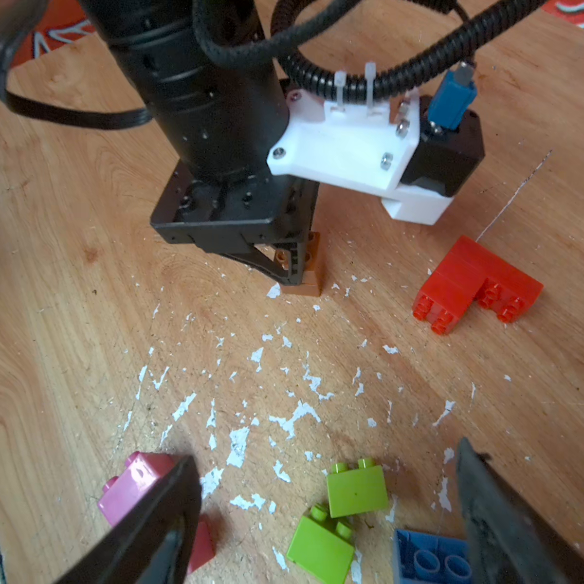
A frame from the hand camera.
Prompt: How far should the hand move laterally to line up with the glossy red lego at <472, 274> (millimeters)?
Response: Right by 100mm.

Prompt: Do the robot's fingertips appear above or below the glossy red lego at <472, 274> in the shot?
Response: Below.

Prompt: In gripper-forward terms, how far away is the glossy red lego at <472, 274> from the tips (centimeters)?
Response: 14.9cm.

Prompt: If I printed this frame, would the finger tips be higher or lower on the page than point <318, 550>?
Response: Higher.

